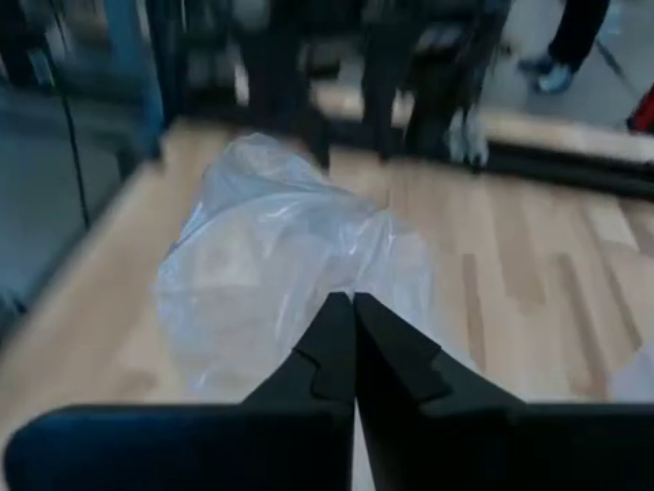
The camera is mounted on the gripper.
Query: camera to pixel (512, 96) distance pls
Give it in cm. Leave out the unit.
Result: 257.2
Query: Is pixel (176, 94) located more distant from the camera compared to pixel (300, 123)?
Result: Yep
Query: Let me know the depth of pixel (6, 227). Give it in cm. Leave out the unit.
Result: 149.1
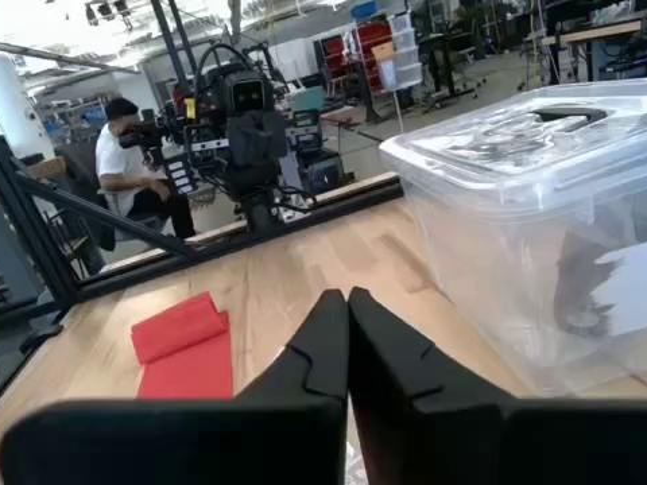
Query: camera to pixel (272, 257) distance pls
Give it in cm. Leave out the unit.
Result: 67.8
Query: Is pixel (271, 271) located more distant from the camera compared to pixel (634, 96)?
Result: Yep
Query: Let me know the depth of pixel (564, 204). Give it in cm. Leave out the unit.
Result: 22.9
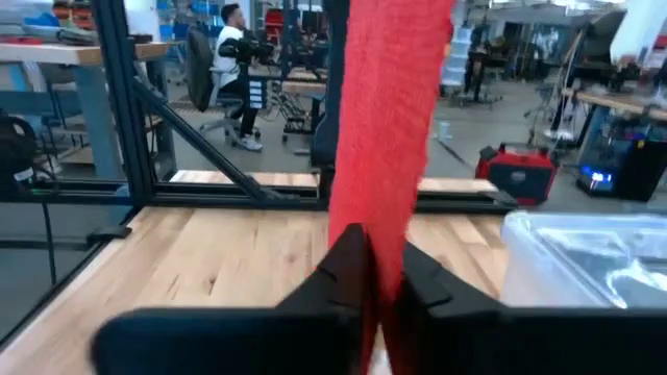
Query: camera to pixel (578, 194) distance pls
Give it in cm. Leave out the unit.
Result: 276.2
Query: Is pixel (574, 50) located more distant from the camera compared to pixel (20, 96)?
Result: Yep
Query: Let me know the depth of pixel (538, 182). Give it in cm. Leave out the unit.
Result: 242.9
